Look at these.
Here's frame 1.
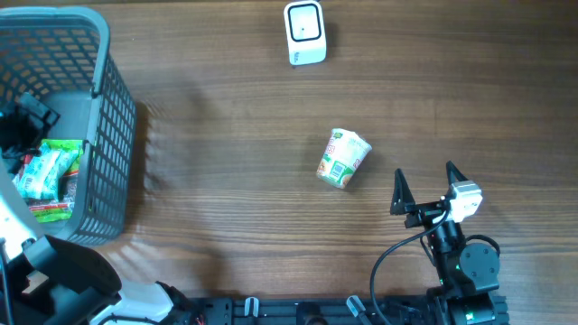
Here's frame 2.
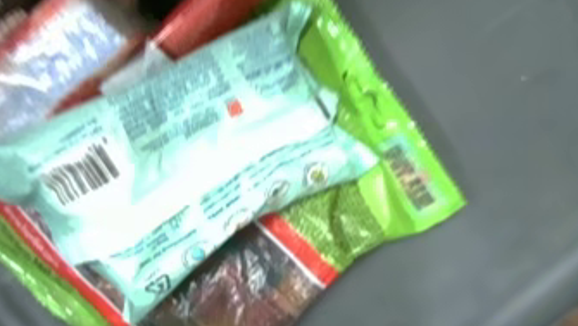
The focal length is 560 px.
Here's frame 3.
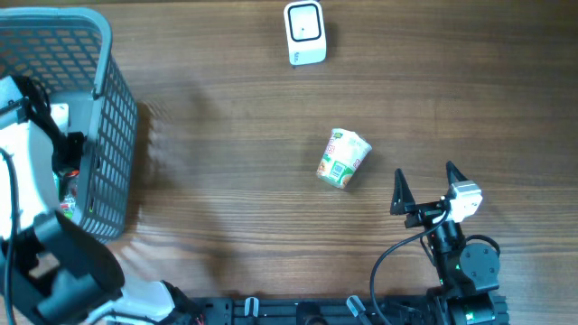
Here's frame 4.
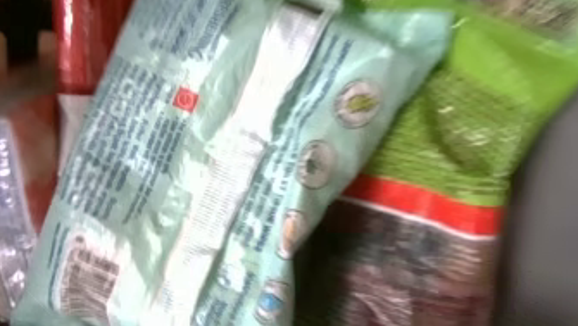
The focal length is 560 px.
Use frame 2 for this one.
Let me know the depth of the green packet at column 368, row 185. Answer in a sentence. The distance from the camera to the green packet at column 368, row 185 is 25.4 cm.
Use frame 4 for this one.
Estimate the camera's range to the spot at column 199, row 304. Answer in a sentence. The distance from the camera to the spot at column 199, row 304 comes out to 15.2 cm.
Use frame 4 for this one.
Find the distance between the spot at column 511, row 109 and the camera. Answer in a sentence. Looking through the camera, the spot at column 511, row 109 is about 14.7 cm away.
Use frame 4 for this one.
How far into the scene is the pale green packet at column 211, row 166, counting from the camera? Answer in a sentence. From the lens, the pale green packet at column 211, row 166 is about 14.9 cm away.
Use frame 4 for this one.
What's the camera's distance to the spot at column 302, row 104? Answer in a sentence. The spot at column 302, row 104 lies at roughly 14.4 cm from the camera.
